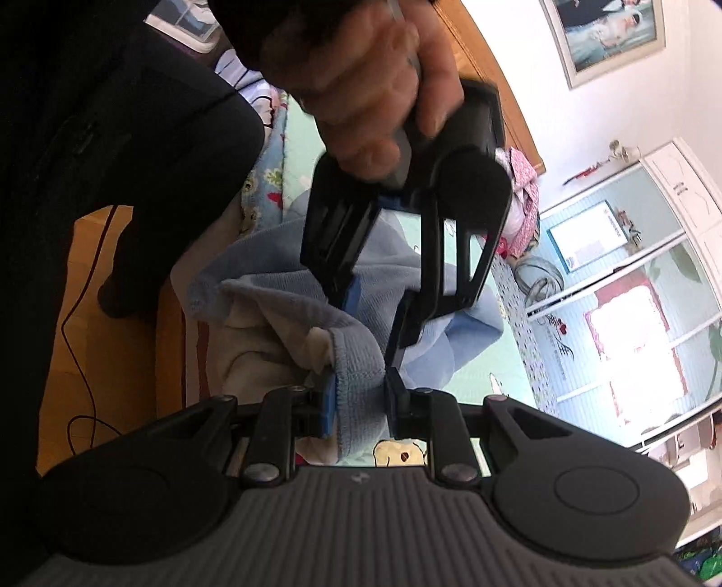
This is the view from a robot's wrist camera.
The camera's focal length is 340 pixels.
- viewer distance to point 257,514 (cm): 4.6
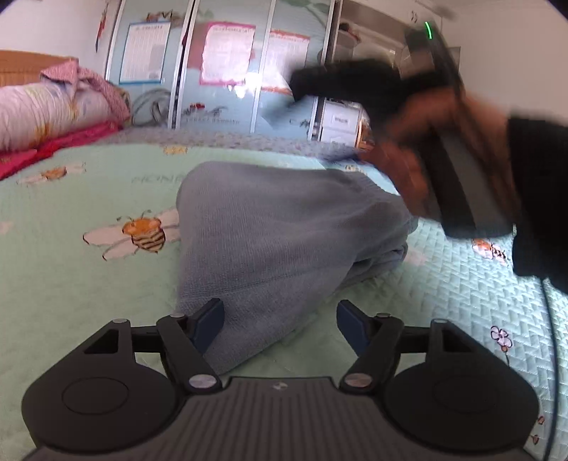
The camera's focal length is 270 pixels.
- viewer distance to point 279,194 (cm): 22.2
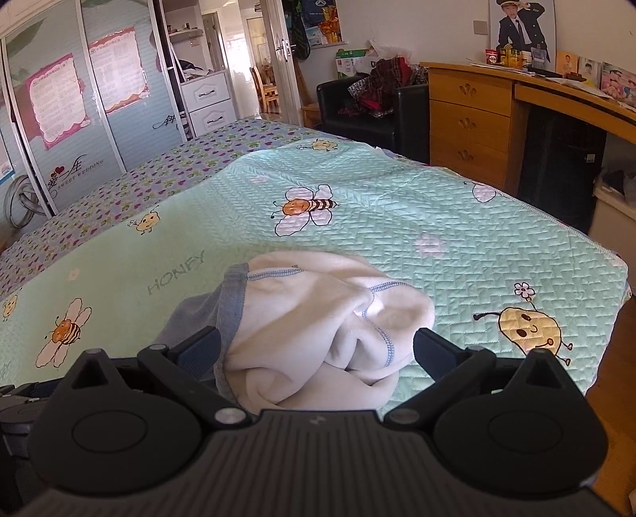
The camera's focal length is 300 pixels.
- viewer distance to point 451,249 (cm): 40.7
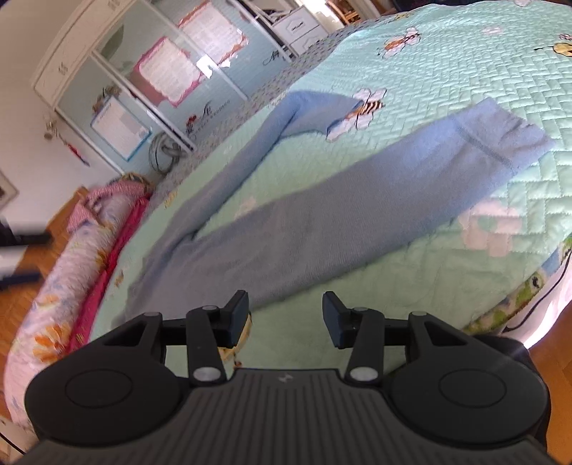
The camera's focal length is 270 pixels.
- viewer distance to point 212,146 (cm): 107.2
